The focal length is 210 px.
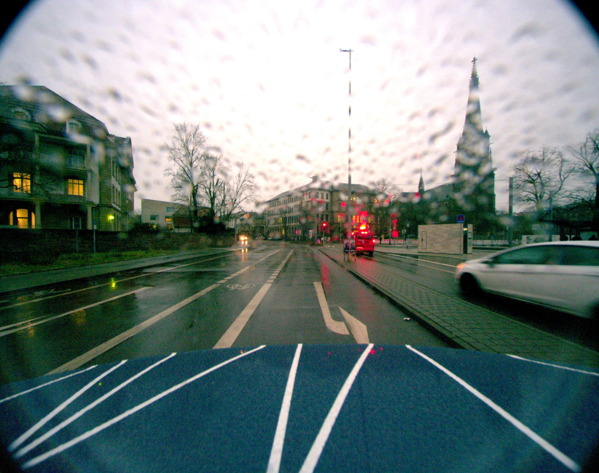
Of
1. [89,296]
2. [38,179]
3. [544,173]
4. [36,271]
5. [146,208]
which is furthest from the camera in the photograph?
[146,208]

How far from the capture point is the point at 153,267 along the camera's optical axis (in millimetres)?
12623

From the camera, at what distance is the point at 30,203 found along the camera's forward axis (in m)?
27.0

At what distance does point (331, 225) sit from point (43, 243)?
66277mm

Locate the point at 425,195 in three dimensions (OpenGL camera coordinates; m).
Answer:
(40.66, 14.12, -68.77)

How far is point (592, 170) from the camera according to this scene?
37408 mm

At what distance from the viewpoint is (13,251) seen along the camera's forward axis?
719 inches

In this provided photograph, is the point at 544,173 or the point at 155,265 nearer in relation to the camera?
the point at 155,265

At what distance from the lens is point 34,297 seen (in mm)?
6629

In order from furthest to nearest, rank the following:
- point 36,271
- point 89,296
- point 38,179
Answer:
point 38,179, point 36,271, point 89,296

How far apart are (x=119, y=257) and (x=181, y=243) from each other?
1308cm

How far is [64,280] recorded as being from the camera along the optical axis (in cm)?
867

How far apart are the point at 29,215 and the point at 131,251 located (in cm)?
2577

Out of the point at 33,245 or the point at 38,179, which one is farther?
the point at 38,179

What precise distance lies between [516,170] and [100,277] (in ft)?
212

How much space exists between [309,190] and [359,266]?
71.6m

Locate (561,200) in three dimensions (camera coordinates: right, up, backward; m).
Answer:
(47.84, 6.96, -38.59)

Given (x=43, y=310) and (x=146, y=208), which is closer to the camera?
(x=43, y=310)

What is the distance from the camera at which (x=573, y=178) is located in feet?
145

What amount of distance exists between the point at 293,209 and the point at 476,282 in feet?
249

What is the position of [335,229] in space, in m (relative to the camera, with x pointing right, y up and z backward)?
(12.37, 3.34, -73.77)

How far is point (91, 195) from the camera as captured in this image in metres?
28.9

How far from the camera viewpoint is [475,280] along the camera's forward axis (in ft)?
16.8
